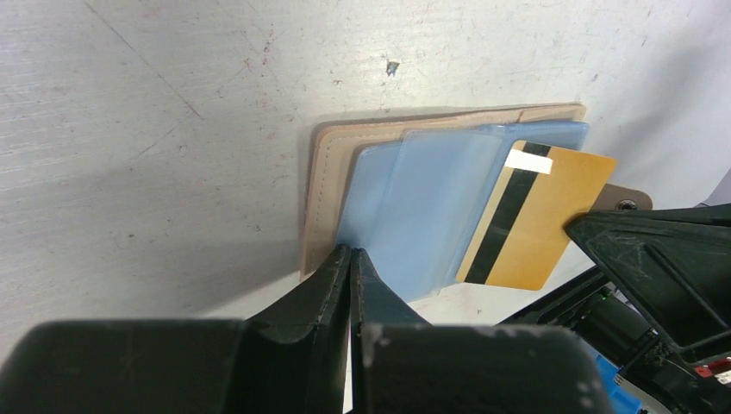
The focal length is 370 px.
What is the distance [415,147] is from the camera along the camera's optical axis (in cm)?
14.1

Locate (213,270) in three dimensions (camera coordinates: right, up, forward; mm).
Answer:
(-51, -20, 126)

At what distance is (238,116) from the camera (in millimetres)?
103

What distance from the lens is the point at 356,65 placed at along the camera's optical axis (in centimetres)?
11.3

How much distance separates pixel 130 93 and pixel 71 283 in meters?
0.06

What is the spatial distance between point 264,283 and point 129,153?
0.07 m

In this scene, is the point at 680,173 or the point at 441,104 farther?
the point at 680,173

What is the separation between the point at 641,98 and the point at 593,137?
0.04m

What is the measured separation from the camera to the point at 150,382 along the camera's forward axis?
0.097ft

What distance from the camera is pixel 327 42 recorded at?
0.344 feet

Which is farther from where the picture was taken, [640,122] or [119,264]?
[640,122]

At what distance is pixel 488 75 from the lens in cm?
14.7

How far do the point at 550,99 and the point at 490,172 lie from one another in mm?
48

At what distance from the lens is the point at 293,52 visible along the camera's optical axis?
3.99 inches

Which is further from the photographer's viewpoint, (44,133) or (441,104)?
(441,104)

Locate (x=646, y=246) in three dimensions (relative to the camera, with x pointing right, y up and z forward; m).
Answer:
(0.139, -0.017, 0.181)

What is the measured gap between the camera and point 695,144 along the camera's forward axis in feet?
1.13
